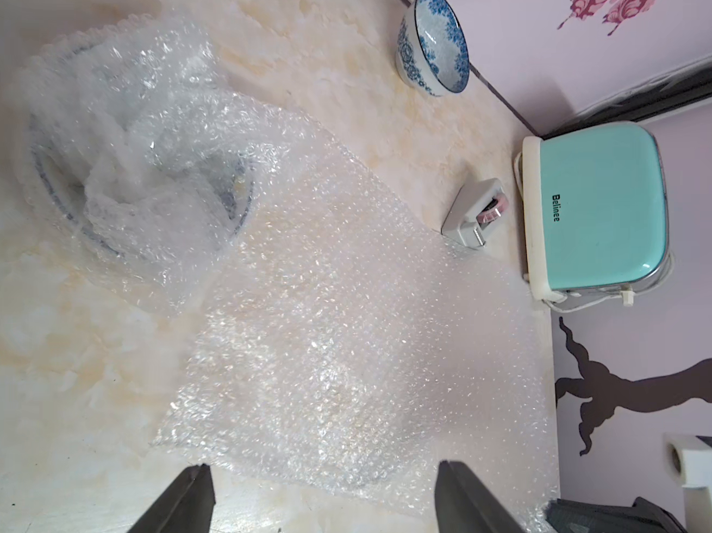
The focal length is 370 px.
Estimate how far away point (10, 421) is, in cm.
19.9
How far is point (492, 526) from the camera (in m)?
0.071
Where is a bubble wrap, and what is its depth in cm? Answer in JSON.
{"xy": [362, 367], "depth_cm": 36.7}
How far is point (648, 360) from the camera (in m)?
0.636
